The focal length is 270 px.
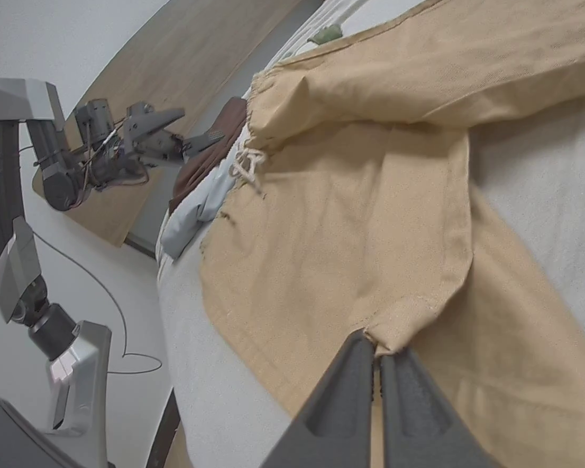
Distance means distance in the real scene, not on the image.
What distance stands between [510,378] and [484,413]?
0.02 metres

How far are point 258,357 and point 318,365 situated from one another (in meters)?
0.07

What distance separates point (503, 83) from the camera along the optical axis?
8.7 centimetres

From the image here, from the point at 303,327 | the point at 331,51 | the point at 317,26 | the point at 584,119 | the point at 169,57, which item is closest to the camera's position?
the point at 584,119

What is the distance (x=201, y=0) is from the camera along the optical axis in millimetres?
866

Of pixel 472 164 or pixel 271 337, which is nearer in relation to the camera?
pixel 472 164

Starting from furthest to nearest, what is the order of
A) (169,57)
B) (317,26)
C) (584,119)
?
(169,57), (317,26), (584,119)

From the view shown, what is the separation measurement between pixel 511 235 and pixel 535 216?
0.01 meters

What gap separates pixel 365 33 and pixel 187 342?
0.47 metres

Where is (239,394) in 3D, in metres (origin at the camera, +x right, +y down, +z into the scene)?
(-0.046, 0.124, 0.209)

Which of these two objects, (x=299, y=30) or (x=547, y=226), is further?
(x=299, y=30)

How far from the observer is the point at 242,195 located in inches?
14.25

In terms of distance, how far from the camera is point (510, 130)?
10.5 centimetres

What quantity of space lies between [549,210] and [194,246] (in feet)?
1.70

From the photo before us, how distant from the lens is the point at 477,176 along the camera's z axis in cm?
11.4

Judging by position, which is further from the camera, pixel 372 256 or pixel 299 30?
pixel 299 30

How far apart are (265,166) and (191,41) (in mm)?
908

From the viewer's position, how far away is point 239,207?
0.35 meters

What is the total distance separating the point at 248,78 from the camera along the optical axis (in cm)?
101.9

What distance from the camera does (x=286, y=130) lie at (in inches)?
10.97

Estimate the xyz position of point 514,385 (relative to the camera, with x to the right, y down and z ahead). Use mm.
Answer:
(67, 54, 66)

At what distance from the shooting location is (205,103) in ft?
3.18

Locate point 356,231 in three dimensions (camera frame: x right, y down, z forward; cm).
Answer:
(4.0, -0.1, 17.2)
